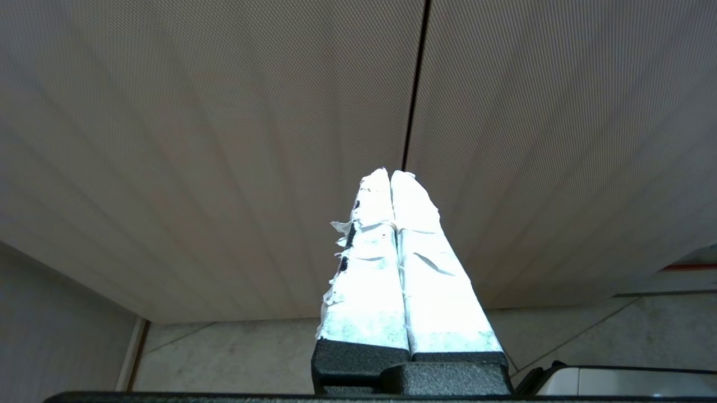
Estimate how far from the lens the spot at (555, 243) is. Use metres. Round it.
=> 0.44 m
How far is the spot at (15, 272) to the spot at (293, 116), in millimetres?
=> 450 mm
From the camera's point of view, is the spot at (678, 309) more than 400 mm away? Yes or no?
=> Yes
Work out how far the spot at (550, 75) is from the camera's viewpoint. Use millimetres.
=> 226 mm
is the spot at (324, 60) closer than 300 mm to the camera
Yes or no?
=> Yes
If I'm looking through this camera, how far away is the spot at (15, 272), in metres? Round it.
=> 0.44 m
